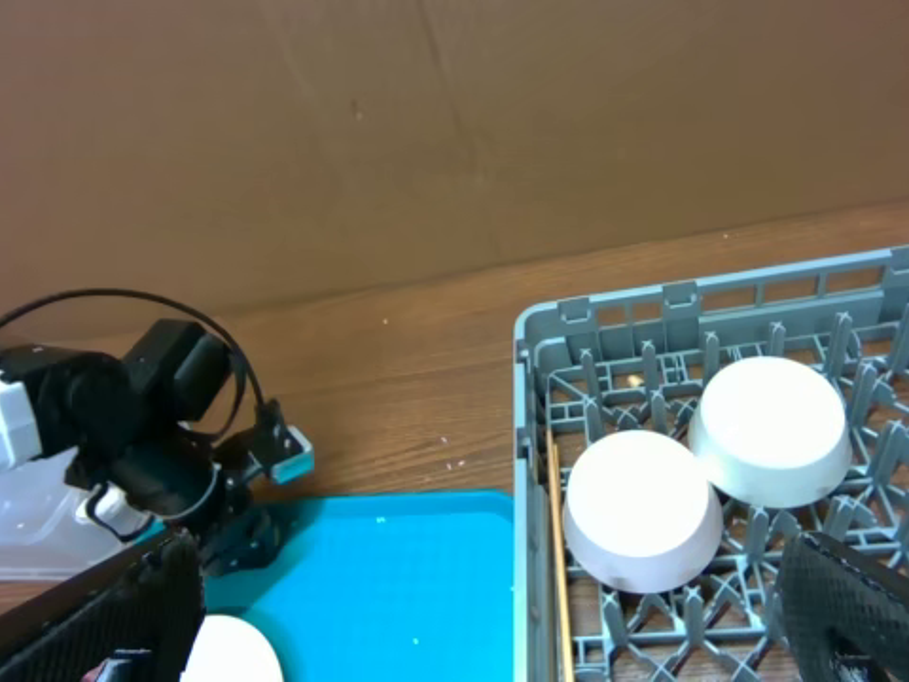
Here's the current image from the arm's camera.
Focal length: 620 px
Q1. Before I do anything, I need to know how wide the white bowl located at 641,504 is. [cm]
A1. 10.8 cm

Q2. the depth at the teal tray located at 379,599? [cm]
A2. 52.6 cm

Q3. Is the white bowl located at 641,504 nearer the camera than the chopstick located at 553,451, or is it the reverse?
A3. the white bowl

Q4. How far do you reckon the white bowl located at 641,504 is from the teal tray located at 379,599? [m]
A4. 0.249 m

